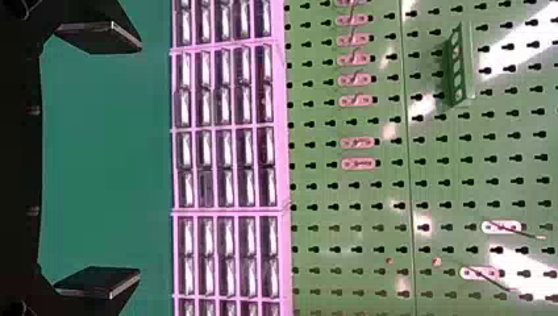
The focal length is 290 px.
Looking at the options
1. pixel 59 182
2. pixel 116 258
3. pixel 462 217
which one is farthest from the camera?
pixel 462 217

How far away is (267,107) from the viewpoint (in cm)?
54.3

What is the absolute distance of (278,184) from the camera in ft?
1.78

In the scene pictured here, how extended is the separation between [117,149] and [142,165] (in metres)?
0.07

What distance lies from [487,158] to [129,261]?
0.75 meters

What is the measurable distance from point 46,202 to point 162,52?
362 millimetres

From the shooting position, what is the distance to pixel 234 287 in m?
0.53

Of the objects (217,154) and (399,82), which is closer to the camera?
(217,154)

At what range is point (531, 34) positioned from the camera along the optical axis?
0.62 meters

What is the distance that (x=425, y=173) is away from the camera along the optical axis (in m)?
0.64

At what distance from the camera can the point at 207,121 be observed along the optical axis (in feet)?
1.85

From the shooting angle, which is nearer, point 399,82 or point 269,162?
point 269,162

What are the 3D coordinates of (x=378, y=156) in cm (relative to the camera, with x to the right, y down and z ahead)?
(22.6, -1.1, 65.6)

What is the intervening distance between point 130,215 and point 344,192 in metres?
0.44

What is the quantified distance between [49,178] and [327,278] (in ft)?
1.85

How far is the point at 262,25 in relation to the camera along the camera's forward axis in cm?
55.7

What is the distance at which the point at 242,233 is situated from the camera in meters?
0.53

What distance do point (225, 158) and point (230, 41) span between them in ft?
0.77

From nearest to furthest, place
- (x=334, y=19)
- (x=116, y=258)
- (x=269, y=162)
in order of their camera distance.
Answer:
1. (x=116, y=258)
2. (x=269, y=162)
3. (x=334, y=19)

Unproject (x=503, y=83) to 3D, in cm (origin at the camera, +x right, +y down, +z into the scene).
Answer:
(49.3, -17.0, 62.1)

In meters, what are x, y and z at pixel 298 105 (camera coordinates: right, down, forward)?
(0.043, -0.133, 0.691)

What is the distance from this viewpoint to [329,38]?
687 millimetres

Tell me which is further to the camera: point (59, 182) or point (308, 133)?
point (308, 133)
